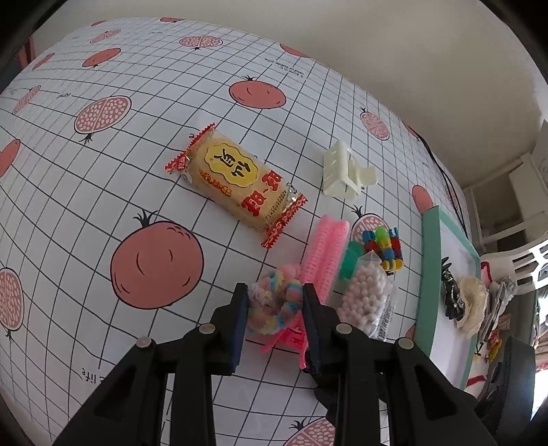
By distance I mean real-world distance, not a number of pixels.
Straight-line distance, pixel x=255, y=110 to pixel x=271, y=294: 19 cm.
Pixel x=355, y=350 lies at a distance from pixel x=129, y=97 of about 28 cm.
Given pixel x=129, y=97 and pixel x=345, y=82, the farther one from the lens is pixel x=345, y=82.
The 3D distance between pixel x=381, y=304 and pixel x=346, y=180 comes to 11 cm.
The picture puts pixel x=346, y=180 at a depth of 17 cm.
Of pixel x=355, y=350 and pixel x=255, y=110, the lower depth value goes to pixel x=355, y=350.
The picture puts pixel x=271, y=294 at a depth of 11 cm.
